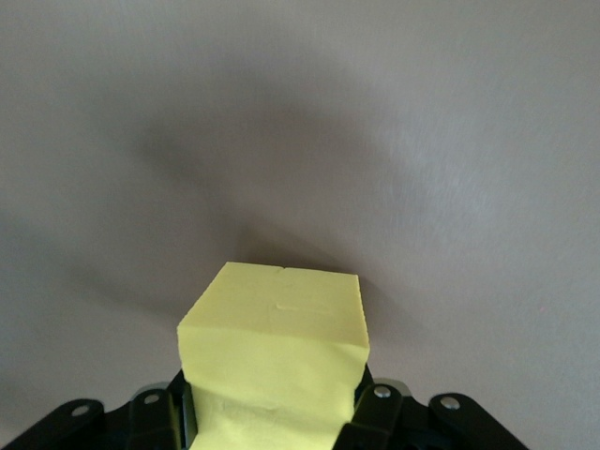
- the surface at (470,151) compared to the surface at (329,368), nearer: surface at (329,368)
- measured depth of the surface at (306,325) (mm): 117
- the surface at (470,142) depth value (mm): 156
